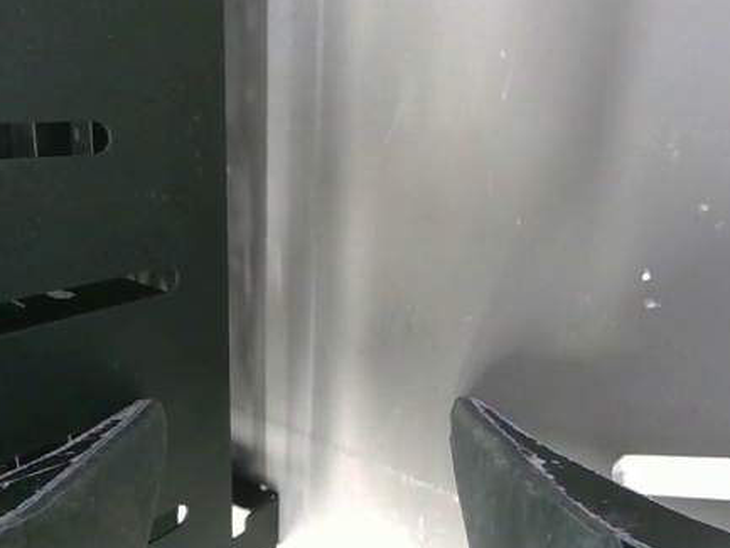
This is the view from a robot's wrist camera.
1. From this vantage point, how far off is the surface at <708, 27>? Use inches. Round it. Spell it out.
four inches
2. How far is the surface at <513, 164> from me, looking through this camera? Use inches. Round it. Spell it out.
five inches
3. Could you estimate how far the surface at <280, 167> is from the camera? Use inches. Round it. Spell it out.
seven inches
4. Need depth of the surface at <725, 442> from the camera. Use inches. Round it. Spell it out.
five inches
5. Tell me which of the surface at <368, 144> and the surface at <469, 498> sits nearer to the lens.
the surface at <469, 498>
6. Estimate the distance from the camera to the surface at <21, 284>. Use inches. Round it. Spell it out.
five inches
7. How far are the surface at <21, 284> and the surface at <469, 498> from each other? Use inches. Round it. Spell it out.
four inches
